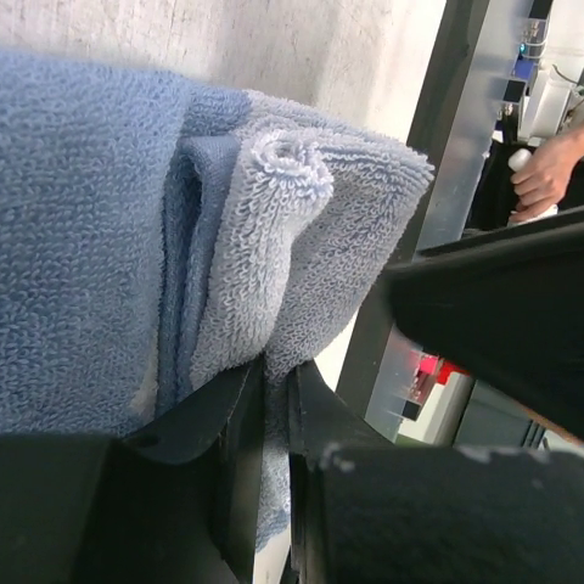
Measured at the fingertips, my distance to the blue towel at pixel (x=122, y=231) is 77 mm.
